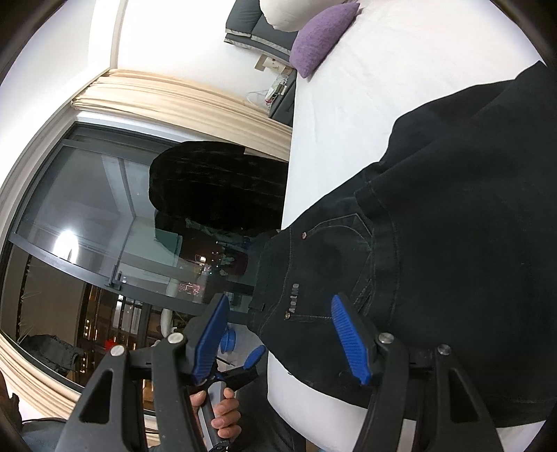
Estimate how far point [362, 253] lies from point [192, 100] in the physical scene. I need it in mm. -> about 2087 mm
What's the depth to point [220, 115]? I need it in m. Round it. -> about 1.65 m
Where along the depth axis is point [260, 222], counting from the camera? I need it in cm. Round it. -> about 128 cm
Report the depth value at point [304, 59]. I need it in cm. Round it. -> about 60 cm
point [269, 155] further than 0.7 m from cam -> yes
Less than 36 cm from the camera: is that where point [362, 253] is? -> yes
